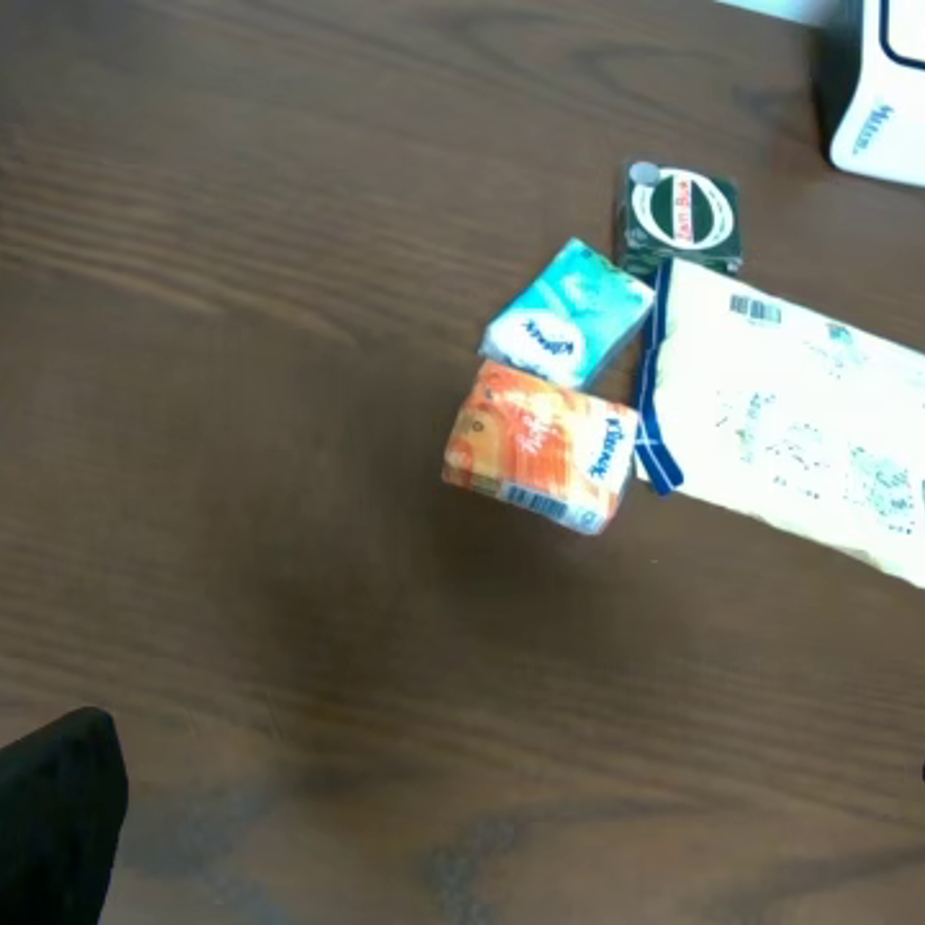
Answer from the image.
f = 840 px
Operator: whats the distance gripper tips -> the teal packet at column 556, row 335
Tell me briefly.
Robot: Around 11.5 inches to the teal packet at column 556, row 335.
Operator: whats the distance gripper tips -> the orange box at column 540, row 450
Tell me briefly.
Robot: Around 10.0 inches to the orange box.
